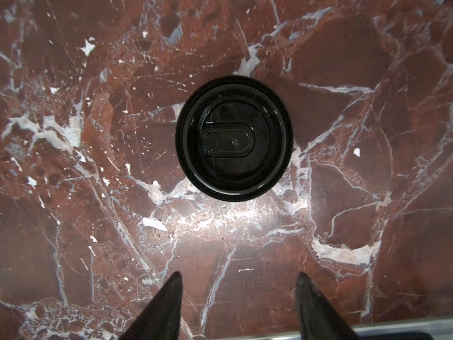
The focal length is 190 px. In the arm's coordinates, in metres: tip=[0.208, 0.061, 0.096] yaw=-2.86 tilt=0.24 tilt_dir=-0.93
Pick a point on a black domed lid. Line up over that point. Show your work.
Black domed lid: pixel (233, 138)
Where the gripper would land: (246, 203)
Gap right in the picture: about -0.011 m
Gap up in the picture: about 0.057 m
Picture right, in the arm's axes = (cos(yaw), sin(yaw)) = (cos(-2.86), sin(-2.86)) = (-0.961, -0.278)
Picture up, in the arm's axes = (-sin(yaw), cos(yaw)) = (0.278, -0.961)
Move = gap right * picture right + gap up * picture up = -0.011 * (-0.961, -0.278) + 0.057 * (0.278, -0.961) = (0.026, -0.052) m
New position = tip + move = (0.208, 0.061) + (0.026, -0.052) = (0.234, 0.009) m
Length of the move = sqrt(0.026^2 + (-0.052)^2) = 0.058 m
Lined up before the move (within 0.02 m)? 0.058 >= 0.02, so no
